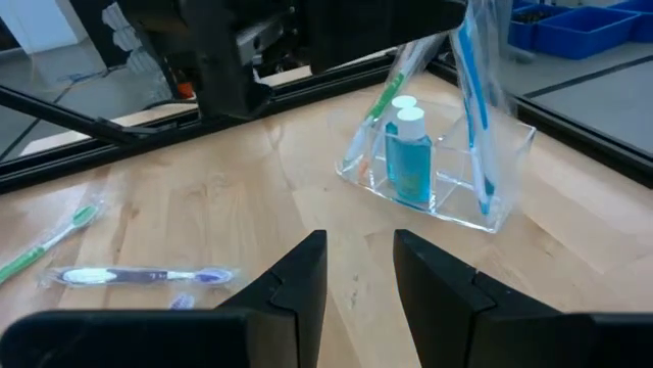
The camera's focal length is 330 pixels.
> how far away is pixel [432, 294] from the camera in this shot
7.5cm
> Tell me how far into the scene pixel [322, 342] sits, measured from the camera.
23.3cm
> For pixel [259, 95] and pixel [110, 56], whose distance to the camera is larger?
pixel [110, 56]
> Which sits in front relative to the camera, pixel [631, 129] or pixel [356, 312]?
pixel [356, 312]
